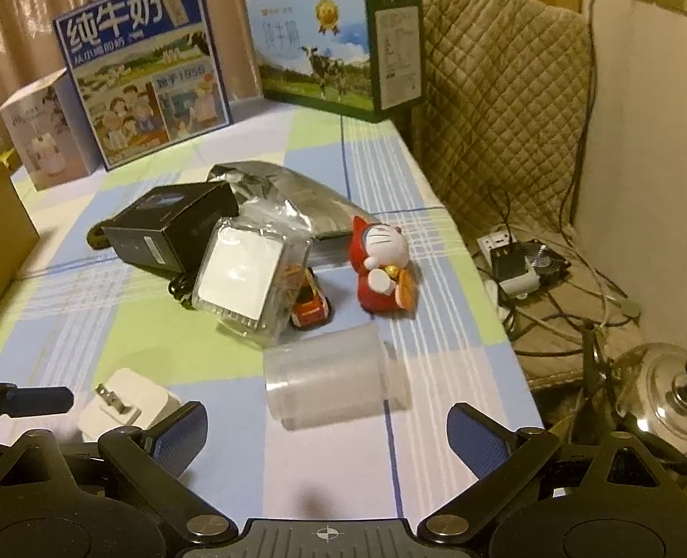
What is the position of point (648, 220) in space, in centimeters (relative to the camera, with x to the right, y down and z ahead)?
(57.6, -12.1, 60.9)

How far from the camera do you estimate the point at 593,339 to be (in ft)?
1.503

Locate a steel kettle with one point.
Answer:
[677, 407]

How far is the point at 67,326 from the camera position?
323mm

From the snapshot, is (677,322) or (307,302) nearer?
(307,302)

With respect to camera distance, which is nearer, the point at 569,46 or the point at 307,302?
the point at 307,302

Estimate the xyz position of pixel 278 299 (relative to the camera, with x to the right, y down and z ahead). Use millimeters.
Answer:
(-44, 14, 272)

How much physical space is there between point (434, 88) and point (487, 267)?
1.140ft

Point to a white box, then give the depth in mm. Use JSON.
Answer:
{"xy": [41, 136], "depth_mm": 507}

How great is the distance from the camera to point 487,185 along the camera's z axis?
31.95 inches

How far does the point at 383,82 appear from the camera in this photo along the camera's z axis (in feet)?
1.746

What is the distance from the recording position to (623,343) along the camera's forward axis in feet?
2.023

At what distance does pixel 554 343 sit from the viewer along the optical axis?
630 mm

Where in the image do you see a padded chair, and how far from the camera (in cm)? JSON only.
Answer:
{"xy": [497, 90], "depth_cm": 69.3}

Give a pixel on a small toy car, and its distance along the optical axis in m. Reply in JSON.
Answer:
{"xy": [311, 308], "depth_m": 0.289}

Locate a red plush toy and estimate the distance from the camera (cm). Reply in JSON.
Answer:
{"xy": [382, 267], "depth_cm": 29.0}

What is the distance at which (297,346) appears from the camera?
0.901ft

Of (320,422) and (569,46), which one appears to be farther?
(569,46)

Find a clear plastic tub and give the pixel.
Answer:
[327,385]

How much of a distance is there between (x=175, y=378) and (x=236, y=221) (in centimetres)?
12.3

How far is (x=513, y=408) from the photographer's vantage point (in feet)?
0.753

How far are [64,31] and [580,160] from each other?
1009 mm

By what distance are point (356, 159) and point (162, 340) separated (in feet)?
1.030
